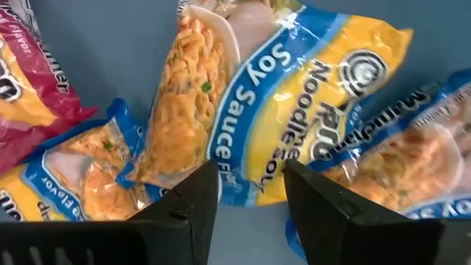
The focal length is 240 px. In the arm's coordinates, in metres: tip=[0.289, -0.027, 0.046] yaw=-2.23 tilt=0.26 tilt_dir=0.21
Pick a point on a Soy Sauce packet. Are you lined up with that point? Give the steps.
Soy Sauce packet: at (272, 117)
Where the gripper would land: (259, 171)
Error right in the image ≈ 0.005 m
Error up in the image ≈ 0.024 m
Image right, in the arm's axes = (cos(yaw), sin(yaw)) = (cos(-2.23), sin(-2.23)) = (-0.612, -0.790)
Image up, in the arm's axes = (-sin(yaw), cos(yaw)) = (0.790, -0.612)
Move = error right × image right + error up × image up = 0.005 × (-0.612, -0.790) + 0.024 × (0.790, -0.612) = (0.016, -0.019) m
New position = tip + move = (0.289, -0.027) + (0.016, -0.019) = (0.305, -0.046) m
Length of the move = √(0.016² + (-0.019)²) = 0.025 m
Lined up (within 0.02 m)? 0.025 ≥ 0.02, so no
